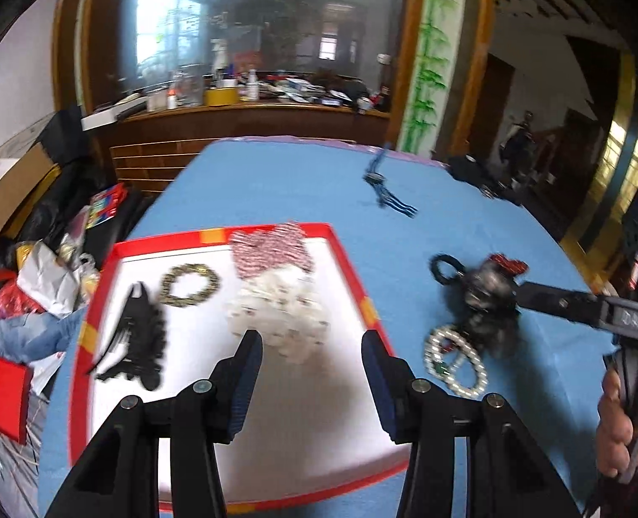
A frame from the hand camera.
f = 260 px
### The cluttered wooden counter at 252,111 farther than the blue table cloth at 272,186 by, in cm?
24.9

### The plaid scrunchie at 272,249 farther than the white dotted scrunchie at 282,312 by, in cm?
5.6

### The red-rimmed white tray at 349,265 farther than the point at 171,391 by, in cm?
10.2

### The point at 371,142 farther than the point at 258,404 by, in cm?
62.0

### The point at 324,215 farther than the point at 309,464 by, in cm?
23.5

